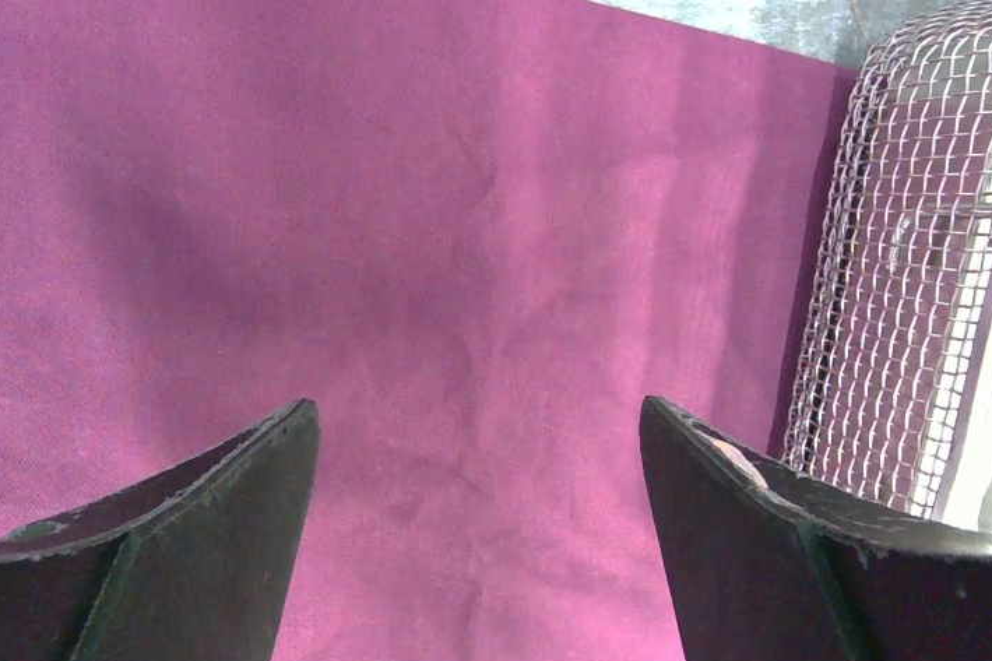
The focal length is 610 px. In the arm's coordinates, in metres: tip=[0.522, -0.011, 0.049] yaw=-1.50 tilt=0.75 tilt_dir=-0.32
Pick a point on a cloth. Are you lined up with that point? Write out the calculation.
Cloth: pixel (439, 215)
Spot straight below the gripper: (439, 379)
Error right in the picture ≈ 0.000 m
Error up in the picture ≈ 0.048 m
Picture right, in the arm's axes = (cos(yaw), sin(yaw)) = (cos(-1.50), sin(-1.50)) = (0.071, -0.997)
Picture up, in the arm's axes = (-sin(yaw), cos(yaw)) = (0.997, 0.071)
Move = error right * picture right + error up * picture up = 0.000 * (0.071, -0.997) + 0.048 * (0.997, 0.071) = (0.048, 0.003) m
New position = tip + move = (0.522, -0.011) + (0.048, 0.003) = (0.570, -0.008) m
Distance to move = sqrt(0.048^2 + 0.003^2) = 0.048 m
Lined up (within 0.02 m)? 0.048 >= 0.02, so no
